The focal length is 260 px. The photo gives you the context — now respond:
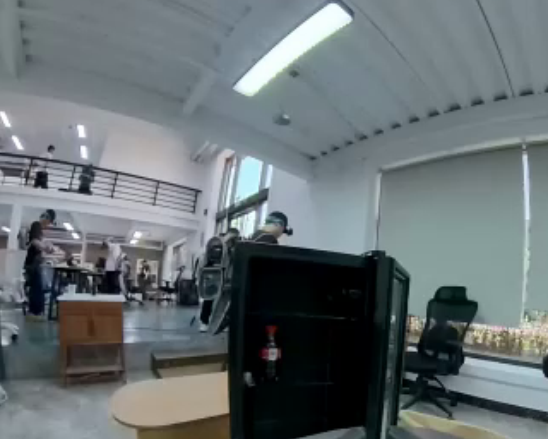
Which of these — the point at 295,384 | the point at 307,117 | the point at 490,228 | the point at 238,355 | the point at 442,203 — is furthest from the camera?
the point at 307,117

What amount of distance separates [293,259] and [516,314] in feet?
6.867

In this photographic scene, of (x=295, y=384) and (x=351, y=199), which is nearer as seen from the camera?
(x=295, y=384)

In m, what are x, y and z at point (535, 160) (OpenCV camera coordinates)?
(2.163, -0.737, 1.596)

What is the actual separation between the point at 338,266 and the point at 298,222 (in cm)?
314.7

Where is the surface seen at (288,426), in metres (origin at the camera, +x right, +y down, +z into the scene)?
(-0.005, 0.723, 0.761)

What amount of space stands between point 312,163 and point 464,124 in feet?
6.860

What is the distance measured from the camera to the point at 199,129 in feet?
10.495

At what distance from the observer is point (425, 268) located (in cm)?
219.1

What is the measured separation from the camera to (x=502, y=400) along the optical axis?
1.133 meters

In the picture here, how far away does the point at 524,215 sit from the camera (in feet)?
5.088

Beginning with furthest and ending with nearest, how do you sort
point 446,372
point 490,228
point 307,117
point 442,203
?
point 307,117 → point 442,203 → point 490,228 → point 446,372

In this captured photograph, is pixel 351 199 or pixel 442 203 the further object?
pixel 351 199

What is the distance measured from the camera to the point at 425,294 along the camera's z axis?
211.4 cm

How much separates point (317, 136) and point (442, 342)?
2760 mm

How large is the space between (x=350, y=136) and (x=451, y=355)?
8.874 feet

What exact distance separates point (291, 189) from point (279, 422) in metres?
3.542

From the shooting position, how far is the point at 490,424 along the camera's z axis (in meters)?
0.978

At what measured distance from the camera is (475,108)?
2031mm

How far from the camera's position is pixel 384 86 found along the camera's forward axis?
7.418 ft

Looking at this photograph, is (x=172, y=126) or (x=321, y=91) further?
(x=172, y=126)

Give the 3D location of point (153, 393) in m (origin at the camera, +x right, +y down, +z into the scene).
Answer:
(-0.600, 0.704, 1.032)

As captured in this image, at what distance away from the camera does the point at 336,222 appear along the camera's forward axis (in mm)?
3228
